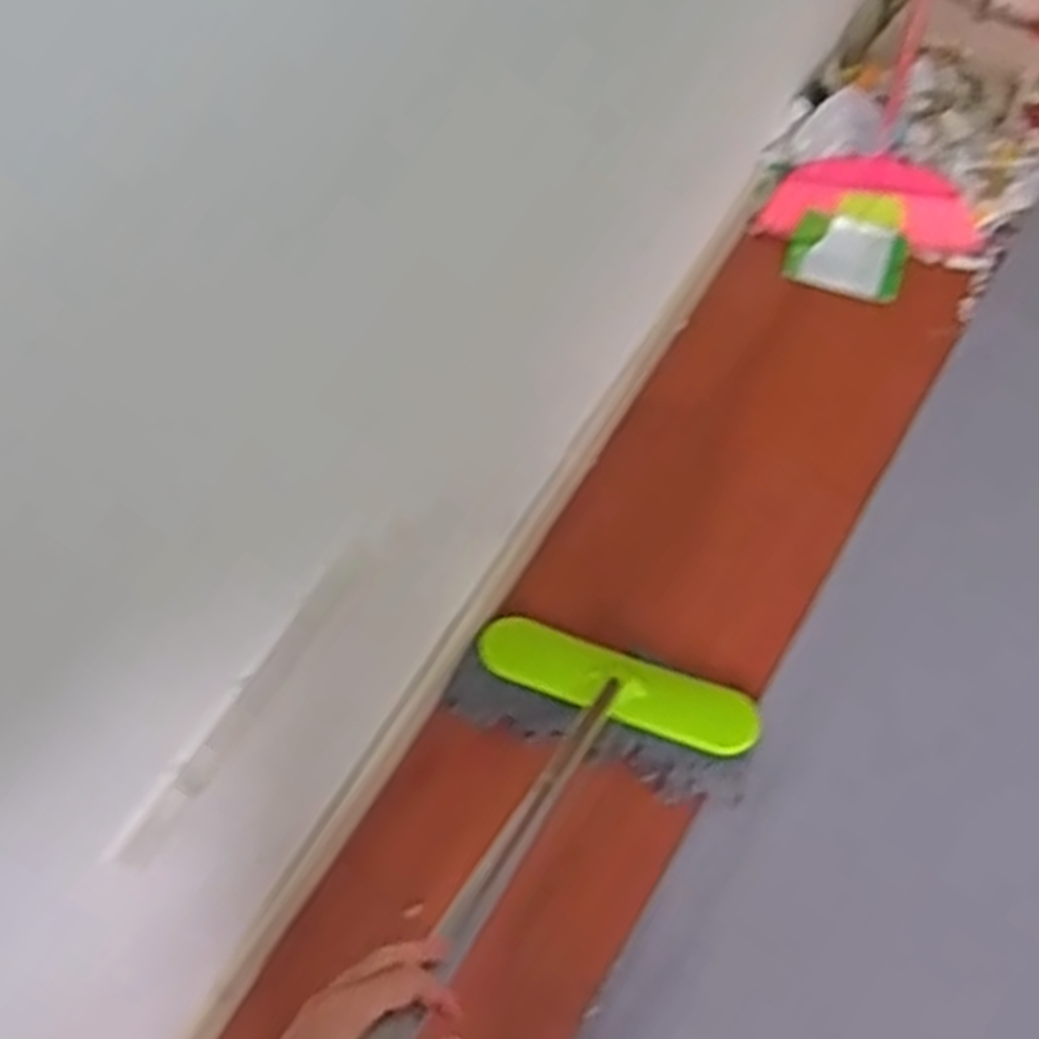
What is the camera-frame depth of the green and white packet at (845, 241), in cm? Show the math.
Edge pixels: (784, 252), (909, 252)
Actual size across the line of sight ≈ 19.1 cm
Size in pixels = 909 - 784 = 125 px
Focal length ≈ 1190 px
Distance from the camera = focal length * actual size / size in pixels = 1190 * 19.1 / 125 = 181.8 cm
